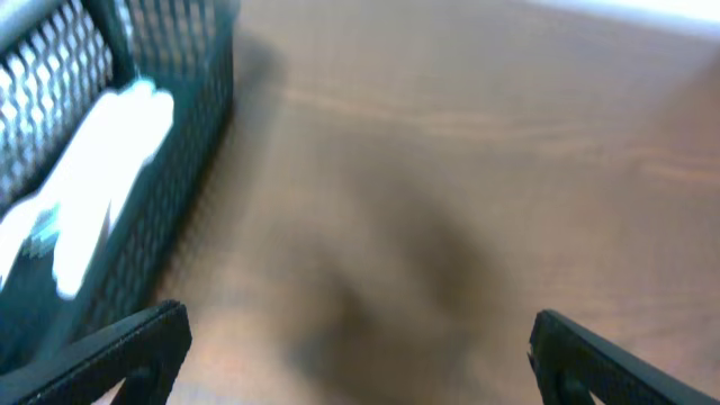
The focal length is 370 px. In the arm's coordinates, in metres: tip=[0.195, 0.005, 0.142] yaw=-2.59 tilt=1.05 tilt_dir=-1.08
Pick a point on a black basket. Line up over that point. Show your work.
Black basket: pixel (114, 39)
Spot straight below the gripper: (328, 404)
Error right in the picture ~ -0.199 m
Error up in the picture ~ 0.259 m
Picture right, in the arm's axes = (cos(yaw), sin(yaw)) = (cos(-2.59), sin(-2.59)) = (-0.852, -0.524)
Picture up, in the arm's axes = (-sin(yaw), cos(yaw)) = (0.524, -0.852)
Move = error right * picture right + error up * picture up = -0.199 * (-0.852, -0.524) + 0.259 * (0.524, -0.852) = (0.305, -0.116) m
Goal = tip + move = (0.195, 0.005) + (0.305, -0.116) = (0.500, -0.111) m
Length of the move = sqrt(0.305**2 + (-0.116)**2) = 0.326 m
Lined up to begin with (within 0.02 m)? 0.326 >= 0.02, so no
